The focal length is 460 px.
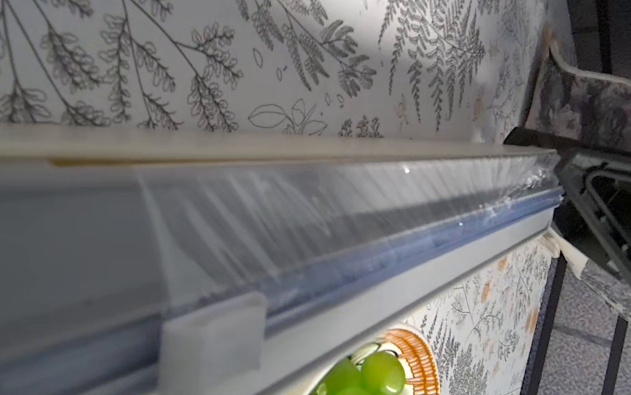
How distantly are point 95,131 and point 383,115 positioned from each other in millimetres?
162

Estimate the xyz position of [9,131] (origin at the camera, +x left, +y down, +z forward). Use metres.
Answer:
(0.070, -0.014, 0.097)

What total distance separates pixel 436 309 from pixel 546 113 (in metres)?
0.22

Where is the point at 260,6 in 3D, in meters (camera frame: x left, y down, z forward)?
(0.020, -0.063, 0.160)

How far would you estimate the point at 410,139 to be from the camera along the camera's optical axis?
0.28 meters

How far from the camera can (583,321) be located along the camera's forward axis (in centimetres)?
76.1

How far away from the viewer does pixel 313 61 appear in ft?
0.62

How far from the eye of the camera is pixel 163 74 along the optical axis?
13.1 cm

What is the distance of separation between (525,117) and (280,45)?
1.239ft

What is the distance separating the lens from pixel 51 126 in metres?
0.11

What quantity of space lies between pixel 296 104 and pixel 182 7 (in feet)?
0.21

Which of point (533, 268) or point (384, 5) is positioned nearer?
point (384, 5)

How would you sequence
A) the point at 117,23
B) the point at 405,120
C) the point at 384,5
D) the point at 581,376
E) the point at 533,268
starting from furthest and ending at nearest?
the point at 581,376, the point at 533,268, the point at 405,120, the point at 384,5, the point at 117,23

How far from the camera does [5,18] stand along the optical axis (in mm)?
93

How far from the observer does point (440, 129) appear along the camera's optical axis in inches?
12.35

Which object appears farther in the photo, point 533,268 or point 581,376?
point 581,376

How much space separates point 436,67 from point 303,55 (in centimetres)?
13.3

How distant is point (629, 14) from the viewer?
60.5 centimetres

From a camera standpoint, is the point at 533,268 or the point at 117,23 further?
the point at 533,268

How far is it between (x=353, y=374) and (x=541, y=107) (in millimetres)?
359

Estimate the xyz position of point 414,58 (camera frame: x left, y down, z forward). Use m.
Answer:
(-0.053, -0.072, 0.266)

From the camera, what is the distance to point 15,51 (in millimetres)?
96

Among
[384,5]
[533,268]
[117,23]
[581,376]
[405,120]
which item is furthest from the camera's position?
[581,376]
